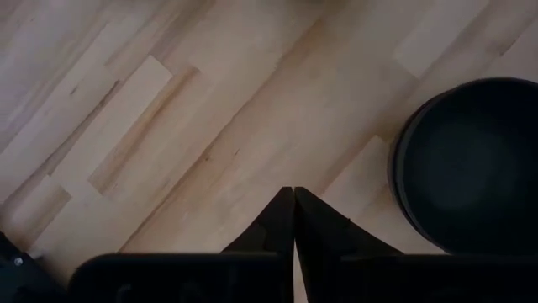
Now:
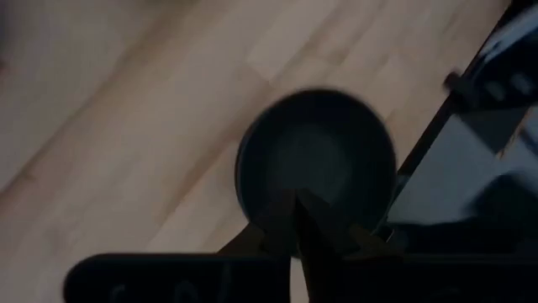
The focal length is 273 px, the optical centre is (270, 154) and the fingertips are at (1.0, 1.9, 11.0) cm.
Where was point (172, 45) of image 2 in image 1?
[323, 47]
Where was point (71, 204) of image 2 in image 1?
[236, 181]
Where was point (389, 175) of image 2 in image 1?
out of view
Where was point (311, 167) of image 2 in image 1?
[466, 165]
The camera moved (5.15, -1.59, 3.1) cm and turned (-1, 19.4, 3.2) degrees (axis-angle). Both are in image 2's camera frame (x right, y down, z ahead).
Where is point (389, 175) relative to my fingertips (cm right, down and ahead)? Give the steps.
Match in image 1: out of view, so can't triangulate
Depth ≈ 26.6 cm
Right of the camera = (x - centre x) * depth / focal length = (389 - 270) * 26.6 / 273 = 11.6 cm
Down from the camera = (y - centre y) * depth / focal length = (175 - 154) * 26.6 / 273 = 2.0 cm
Offset = (right, down, depth) - fingertips = (11.6, 2.0, 26.6) - (1.0, 1.9, 11.0) = (10.6, 0.1, 15.6) cm
Between the fingers? no
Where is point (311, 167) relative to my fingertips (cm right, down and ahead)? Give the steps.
Match in image 1: (466, 165)
Lens distortion: small
Without the rotation = (466, 165) rotated by (1, -19.4, -3.2) degrees = (350, 152)
Disparity in x = 350 - 311 = 39 px
Pixels from centre = 350 - 270 = 80 px
Depth = (focal length * move right - pixels from centre * move ahead) / disparity = (273 * 5.15 - 80 * 3.1) / 39 = (1405.95 - 248) / 39 = 1157.95 / 39 = 29.7 cm
Right of the camera = (x - centre x) * depth / focal length = (311 - 270) * 29.7 / 273 = 4.5 cm
Down from the camera = (y - centre y) * depth / focal length = (167 - 154) * 29.7 / 273 = 1.4 cm
Offset = (right, down, depth) - fingertips = (4.5, 1.4, 29.7) - (1.0, 1.9, 11.0) = (3.5, -0.5, 18.7) cm
Between the fingers? no
